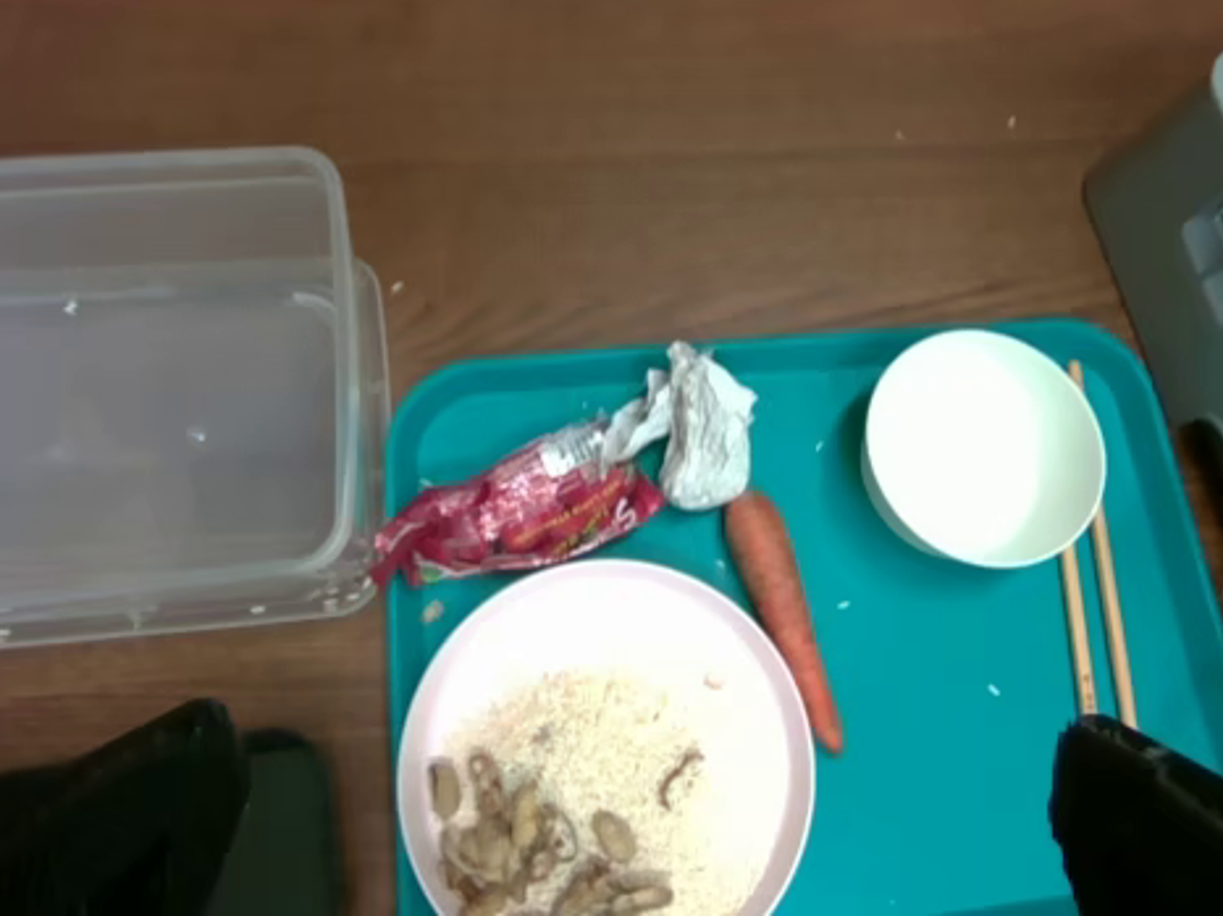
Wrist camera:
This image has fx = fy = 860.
Q: In the real world, how wide is the red wrapper? Reply in plain English.
A: Somewhere near 5.0 centimeters.
Q: Give the true size of the red wrapper along its longest axis. Reply in plain English.
A: It's 13.1 centimeters long.
Q: I need the actual distance from the carrot @ [757, 531] to the red wrapper @ [552, 505], not the on-screen one. Reply in plain English.
A: That's roughly 10.0 centimeters.
